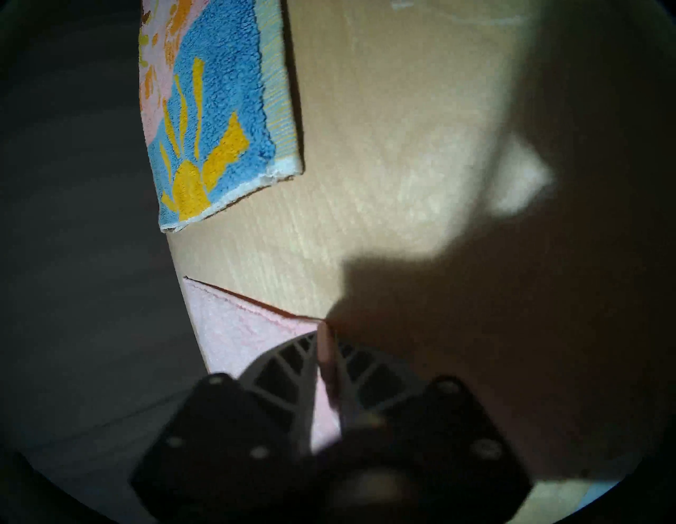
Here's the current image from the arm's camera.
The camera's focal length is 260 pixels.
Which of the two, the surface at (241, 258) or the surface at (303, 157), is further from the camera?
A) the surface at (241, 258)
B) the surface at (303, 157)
A)

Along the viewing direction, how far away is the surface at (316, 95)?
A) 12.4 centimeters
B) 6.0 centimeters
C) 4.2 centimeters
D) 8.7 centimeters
D)

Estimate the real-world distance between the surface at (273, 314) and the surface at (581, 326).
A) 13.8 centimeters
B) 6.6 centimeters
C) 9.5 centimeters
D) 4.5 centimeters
A)

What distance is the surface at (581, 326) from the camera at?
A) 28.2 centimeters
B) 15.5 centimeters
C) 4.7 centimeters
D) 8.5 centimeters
C)

